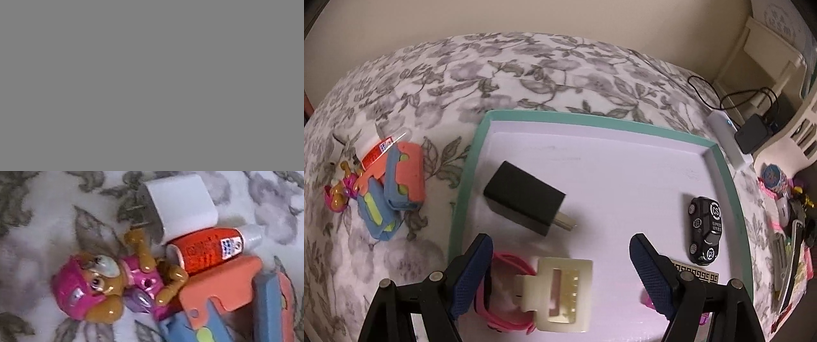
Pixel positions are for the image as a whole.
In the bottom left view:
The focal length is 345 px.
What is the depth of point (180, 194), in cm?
22.4
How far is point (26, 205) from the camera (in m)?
0.21
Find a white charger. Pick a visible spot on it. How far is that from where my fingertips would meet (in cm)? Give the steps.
Where the fingertips would meet: at (185, 341), depth ≈ 13.1 cm
White charger: at (181, 204), depth ≈ 22.2 cm
Ahead = object depth − fingertip depth = 22.2 − 13.1 = 9.1 cm
Right of the fingertips ≈ -0.3 cm
Down from the fingertips ≈ -6.5 cm
Total distance = √(ahead² + right² + down²) = √(9.1² + (-0.3)² + (-6.5)²) = 11.2 cm
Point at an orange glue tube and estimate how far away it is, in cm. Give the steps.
Location: (208, 247)
Edge pixels: (209, 228), (221, 263)
Size in pixels = √((221 − 209)² + (263 − 228)²) = 37 px
Real size ≈ 2.5 cm
Depth = focal length × real size ÷ size in pixels = 345 × 2.5 ÷ 37 = 23.3 cm
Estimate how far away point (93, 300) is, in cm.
17.4
